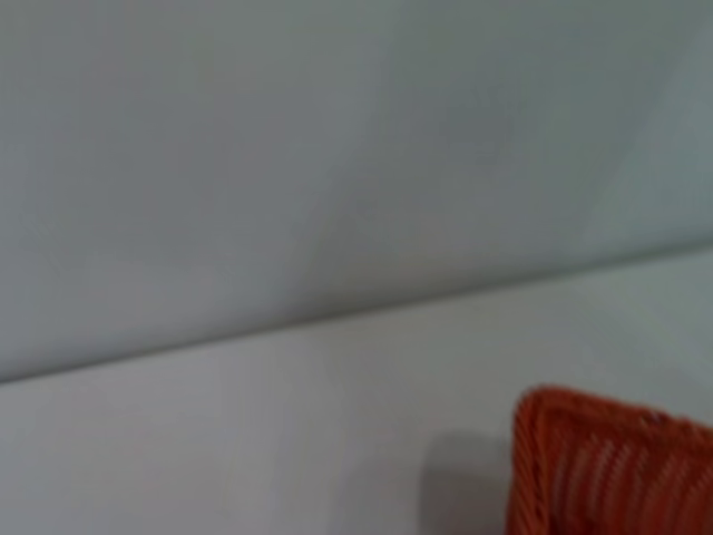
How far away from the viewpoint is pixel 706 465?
0.417 m
